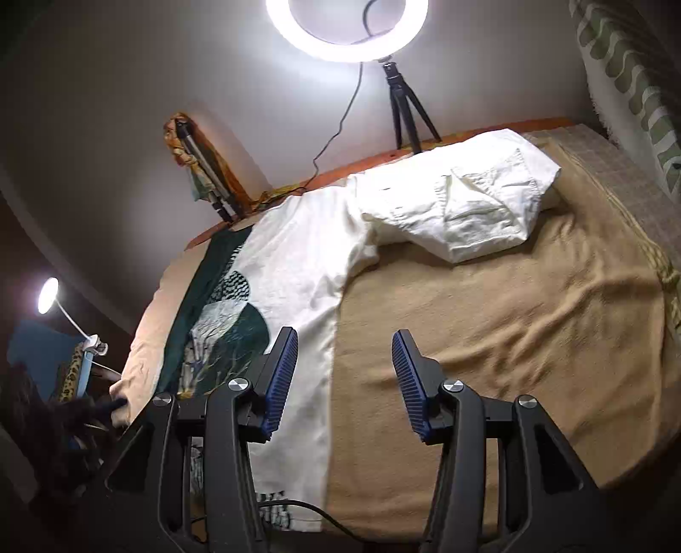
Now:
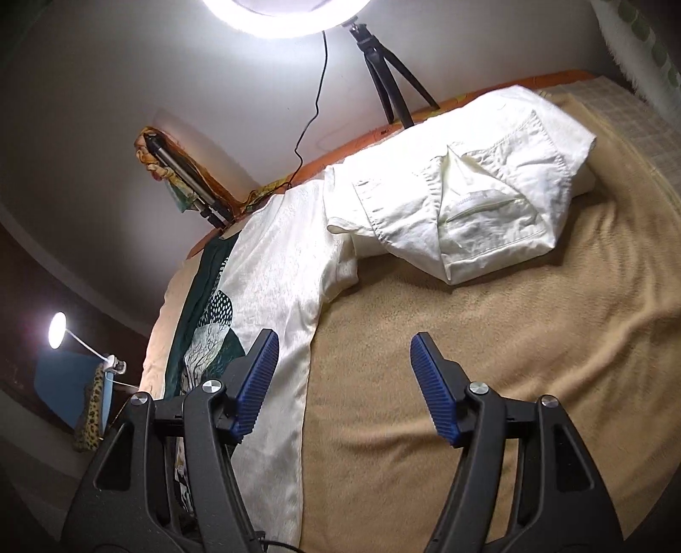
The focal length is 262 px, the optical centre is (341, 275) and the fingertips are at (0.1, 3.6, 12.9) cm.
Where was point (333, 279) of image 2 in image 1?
[359, 258]
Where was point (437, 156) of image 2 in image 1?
[443, 175]
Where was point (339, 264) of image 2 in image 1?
[365, 247]
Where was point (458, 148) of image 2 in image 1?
[458, 171]
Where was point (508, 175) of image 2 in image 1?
[495, 192]
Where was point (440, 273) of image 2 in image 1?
[445, 254]
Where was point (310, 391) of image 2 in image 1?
[337, 345]
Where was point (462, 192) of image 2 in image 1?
[461, 201]
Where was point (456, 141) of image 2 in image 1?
[457, 166]
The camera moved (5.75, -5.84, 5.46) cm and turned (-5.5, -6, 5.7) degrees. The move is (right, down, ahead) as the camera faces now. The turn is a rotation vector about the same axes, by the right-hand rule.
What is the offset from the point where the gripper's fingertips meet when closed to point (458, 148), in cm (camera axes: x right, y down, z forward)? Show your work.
In image 1: (458, 171)
Lens distortion: too large to triangulate
Depth ≈ 23.2 cm
Right of the camera ≈ 12.2 cm
Down from the camera ≈ -13.3 cm
From the fingertips = (right, down, depth) − fingertips = (12.2, -13.3, 23.2) − (0.1, 3.6, 12.9) = (12.1, -16.9, 10.3) cm
Between the fingers? no
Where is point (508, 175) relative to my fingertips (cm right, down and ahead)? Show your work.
In image 1: (495, 192)
Lens distortion: too large to triangulate
Depth ≈ 17.8 cm
Right of the camera ≈ 14.2 cm
Down from the camera ≈ -8.5 cm
From the fingertips = (right, down, depth) − fingertips = (14.2, -8.5, 17.8) − (0.1, 3.6, 12.9) = (14.1, -12.1, 4.9) cm
Between the fingers? no
